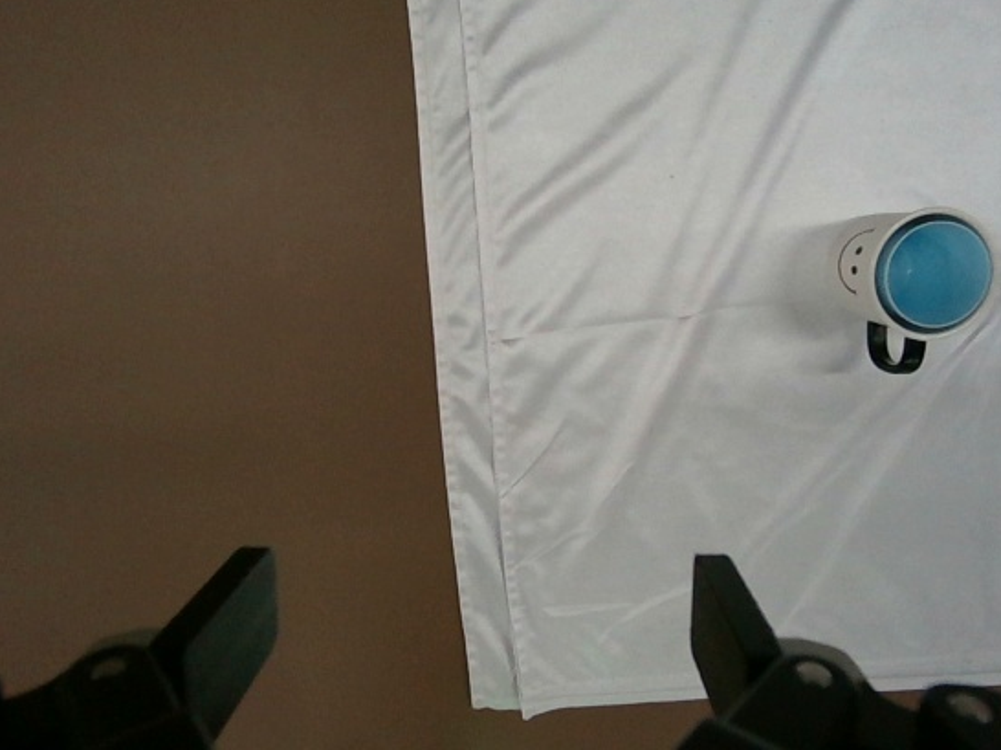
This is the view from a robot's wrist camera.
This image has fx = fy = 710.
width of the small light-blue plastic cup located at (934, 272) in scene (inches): 3
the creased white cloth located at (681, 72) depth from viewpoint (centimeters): 57
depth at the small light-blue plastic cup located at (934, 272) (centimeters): 51
